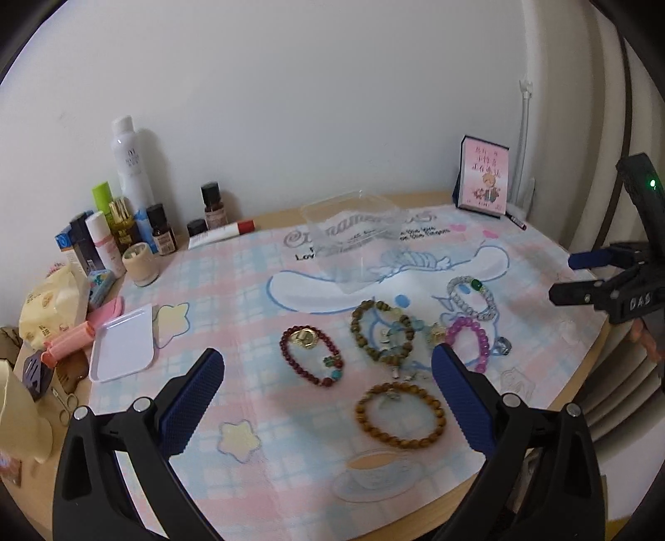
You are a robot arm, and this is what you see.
- Find the distance between the small white tray @ (x=123, y=343) and the camera. Use cm. A rough figure will do. Just the number.
= 21
- Which is closer to where the photo was taken from, the pink framed card @ (x=484, y=177) or the green bead @ (x=476, y=284)?
= green bead
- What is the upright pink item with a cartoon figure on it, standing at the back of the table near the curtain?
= It looks like a small desk calendar or stand-up card.
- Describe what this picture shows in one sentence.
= A robot gripper faces a table with a pastel cartoon cover, on which beaded bracelets, a clear container, toiletries and other small items are laid out, while another robot gripper is visible at the right.
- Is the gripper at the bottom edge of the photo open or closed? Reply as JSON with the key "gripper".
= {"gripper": "open"}
- Is the point at (x=214, y=129) in front of the point at (x=461, y=285), as seen from the camera?
= No
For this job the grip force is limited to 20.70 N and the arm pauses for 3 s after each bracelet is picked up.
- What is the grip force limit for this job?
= 20.70 N
- The pastel cartoon cloth @ (x=258, y=291) is how far from the camera in cm? A rough figure will do. Just the number.
= 28
